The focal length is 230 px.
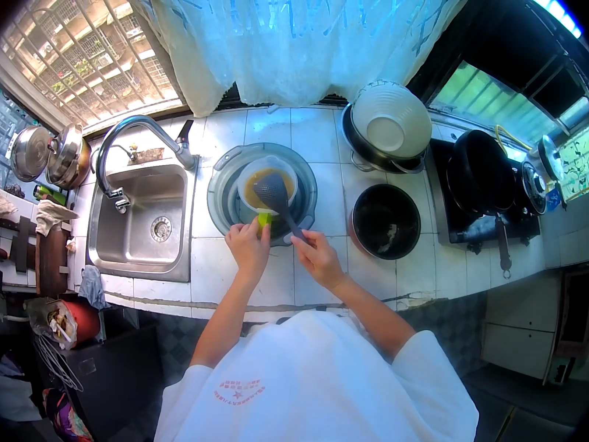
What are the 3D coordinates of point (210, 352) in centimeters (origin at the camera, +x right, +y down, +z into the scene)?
(-14.7, 22.9, 33.0)

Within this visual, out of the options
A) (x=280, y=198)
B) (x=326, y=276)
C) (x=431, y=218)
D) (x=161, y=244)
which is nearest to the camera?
(x=326, y=276)

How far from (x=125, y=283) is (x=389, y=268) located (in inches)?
32.74

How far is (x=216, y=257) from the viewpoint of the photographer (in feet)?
1.97

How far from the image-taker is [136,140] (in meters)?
0.68

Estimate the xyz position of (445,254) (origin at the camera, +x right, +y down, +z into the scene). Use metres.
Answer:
(0.489, 0.106, 0.613)

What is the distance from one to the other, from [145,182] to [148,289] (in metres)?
0.56

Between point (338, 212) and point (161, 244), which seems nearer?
point (338, 212)

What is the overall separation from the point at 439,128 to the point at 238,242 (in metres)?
0.86

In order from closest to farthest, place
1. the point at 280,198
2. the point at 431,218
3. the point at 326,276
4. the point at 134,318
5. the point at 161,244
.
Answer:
1. the point at 326,276
2. the point at 280,198
3. the point at 431,218
4. the point at 161,244
5. the point at 134,318

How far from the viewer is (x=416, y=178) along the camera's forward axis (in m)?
0.67

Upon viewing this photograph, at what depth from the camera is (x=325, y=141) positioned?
68.3 cm

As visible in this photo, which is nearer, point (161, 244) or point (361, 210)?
point (361, 210)

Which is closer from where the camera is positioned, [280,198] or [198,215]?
[280,198]

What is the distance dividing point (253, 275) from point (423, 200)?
57.4 centimetres

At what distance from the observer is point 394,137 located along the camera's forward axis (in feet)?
1.56

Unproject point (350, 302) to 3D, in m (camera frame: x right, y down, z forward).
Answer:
(0.111, 0.160, 0.419)

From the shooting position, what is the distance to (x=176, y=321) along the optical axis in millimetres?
1189

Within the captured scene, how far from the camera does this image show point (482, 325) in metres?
1.21

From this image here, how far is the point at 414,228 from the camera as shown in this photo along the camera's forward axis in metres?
0.55

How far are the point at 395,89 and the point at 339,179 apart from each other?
1.015 ft

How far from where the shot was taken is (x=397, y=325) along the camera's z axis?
0.39 meters

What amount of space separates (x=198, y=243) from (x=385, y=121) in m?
0.59
